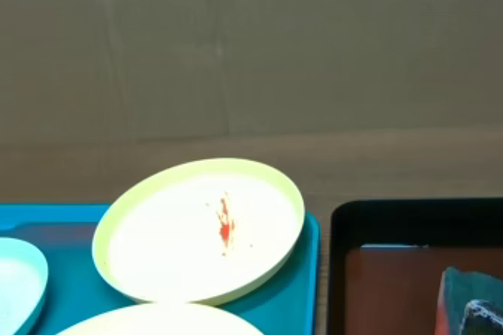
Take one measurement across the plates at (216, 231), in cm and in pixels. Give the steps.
Real size ≈ 18.3 cm
Opposite edges: (95, 231), (301, 231)
Apparent size = 301 − 95 = 206 px
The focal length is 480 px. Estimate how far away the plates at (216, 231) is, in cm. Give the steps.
Distance = focal length × real size ÷ apparent size = 480 × 18.3 ÷ 206 = 42.6 cm
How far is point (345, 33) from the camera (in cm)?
57.0
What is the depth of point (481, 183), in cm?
46.5
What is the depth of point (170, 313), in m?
0.34
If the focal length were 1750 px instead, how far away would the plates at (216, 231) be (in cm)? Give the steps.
Distance = focal length × real size ÷ apparent size = 1750 × 18.3 ÷ 206 = 155.5 cm
